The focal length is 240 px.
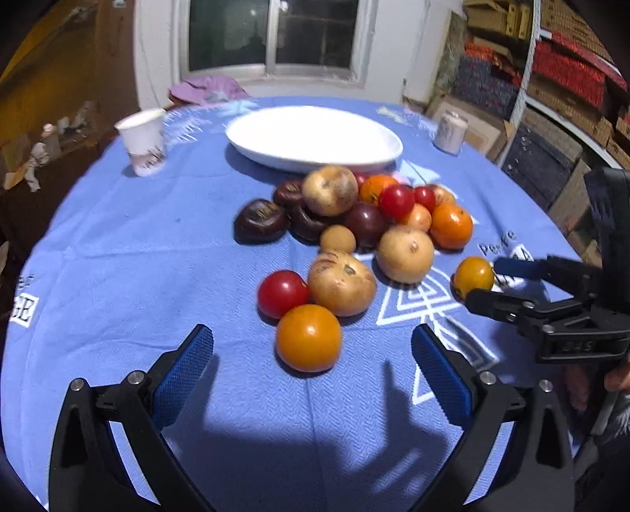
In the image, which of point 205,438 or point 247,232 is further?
point 247,232

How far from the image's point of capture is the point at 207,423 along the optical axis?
10.2 cm

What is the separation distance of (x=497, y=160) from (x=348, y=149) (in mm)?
1182

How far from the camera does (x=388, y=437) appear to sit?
10.5 cm

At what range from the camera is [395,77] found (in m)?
1.182

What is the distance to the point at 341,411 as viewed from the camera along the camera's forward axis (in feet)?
0.381

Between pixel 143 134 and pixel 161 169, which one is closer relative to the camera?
pixel 143 134

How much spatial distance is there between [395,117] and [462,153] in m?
0.215

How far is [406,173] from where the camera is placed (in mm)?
322

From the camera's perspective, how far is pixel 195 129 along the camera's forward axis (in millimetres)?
391

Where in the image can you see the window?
[272, 36]

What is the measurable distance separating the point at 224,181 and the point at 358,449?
284 millimetres

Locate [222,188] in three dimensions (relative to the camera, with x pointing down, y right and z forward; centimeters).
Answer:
(-8.1, -10.0, 25.3)

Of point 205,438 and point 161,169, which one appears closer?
point 205,438

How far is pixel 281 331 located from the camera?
11.9 cm

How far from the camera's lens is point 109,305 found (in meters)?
0.139

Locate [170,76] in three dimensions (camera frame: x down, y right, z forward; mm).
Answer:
(-1036, -796, 897)

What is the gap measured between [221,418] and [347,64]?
5.791 ft

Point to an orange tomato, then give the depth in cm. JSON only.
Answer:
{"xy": [308, 338], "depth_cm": 11.4}
